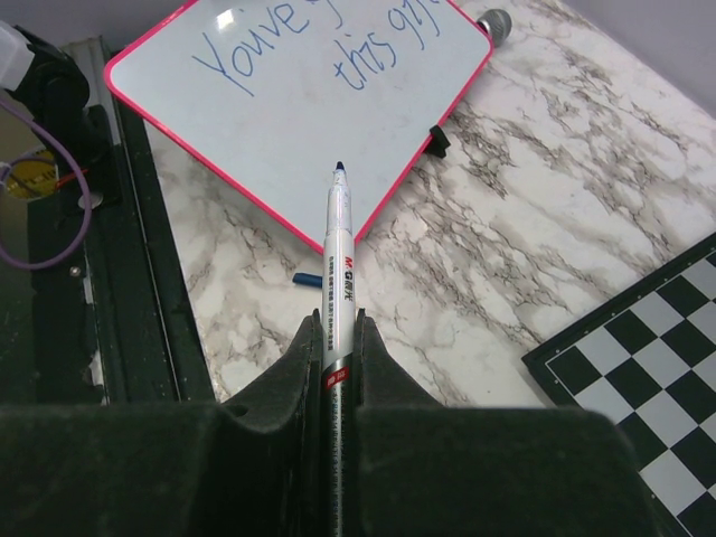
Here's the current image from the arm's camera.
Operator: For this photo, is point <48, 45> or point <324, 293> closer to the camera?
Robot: Point <324, 293>.
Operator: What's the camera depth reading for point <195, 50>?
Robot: Approximately 45.4 cm.
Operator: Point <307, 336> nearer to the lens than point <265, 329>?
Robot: Yes.
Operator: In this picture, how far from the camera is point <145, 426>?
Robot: Approximately 3.2 cm.
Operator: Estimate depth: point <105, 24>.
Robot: Approximately 72.5 cm.
